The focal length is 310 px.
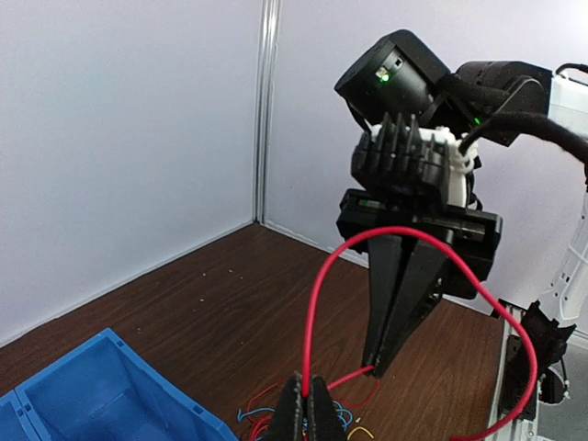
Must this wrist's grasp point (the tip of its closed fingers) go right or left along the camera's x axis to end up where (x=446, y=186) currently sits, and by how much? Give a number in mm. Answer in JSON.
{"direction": "right", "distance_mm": 57}

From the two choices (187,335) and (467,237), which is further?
(187,335)

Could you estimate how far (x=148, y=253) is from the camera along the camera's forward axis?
64.6cm

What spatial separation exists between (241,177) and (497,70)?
72.3 cm

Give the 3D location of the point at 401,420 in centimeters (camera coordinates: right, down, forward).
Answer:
(13.9, 26.6, 36.2)

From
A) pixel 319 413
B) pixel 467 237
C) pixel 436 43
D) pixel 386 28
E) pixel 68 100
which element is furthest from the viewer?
pixel 386 28

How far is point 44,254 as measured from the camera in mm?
434

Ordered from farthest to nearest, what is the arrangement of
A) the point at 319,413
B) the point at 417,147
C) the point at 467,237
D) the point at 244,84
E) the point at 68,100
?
1. the point at 244,84
2. the point at 68,100
3. the point at 467,237
4. the point at 417,147
5. the point at 319,413

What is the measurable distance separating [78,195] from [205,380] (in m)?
0.401

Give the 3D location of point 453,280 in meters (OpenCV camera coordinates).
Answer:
(0.100, 0.033, 0.185)

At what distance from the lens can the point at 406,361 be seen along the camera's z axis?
0.464 meters

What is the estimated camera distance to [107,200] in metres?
0.526

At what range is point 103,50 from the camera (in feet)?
1.354

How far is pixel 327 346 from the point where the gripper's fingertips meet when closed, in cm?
42.4

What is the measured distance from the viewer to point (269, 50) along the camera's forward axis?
2.381 feet

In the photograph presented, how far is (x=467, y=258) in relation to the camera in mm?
165

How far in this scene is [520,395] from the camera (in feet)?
1.186

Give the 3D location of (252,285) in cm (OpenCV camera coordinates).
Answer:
(-10.3, 11.4, 62.8)

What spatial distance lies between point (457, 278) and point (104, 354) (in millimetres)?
396

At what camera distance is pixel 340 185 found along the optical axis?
29.89 inches

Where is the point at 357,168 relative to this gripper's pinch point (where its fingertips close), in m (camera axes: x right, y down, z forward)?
(0.020, -0.076, 0.019)

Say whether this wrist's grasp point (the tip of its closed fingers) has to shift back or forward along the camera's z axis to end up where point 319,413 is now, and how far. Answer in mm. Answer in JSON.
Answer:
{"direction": "back", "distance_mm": 24}

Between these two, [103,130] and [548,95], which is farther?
[103,130]

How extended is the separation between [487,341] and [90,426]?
0.678m

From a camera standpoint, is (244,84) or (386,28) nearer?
(386,28)

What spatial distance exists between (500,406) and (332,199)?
599mm

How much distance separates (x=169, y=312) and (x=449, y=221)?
0.515 metres
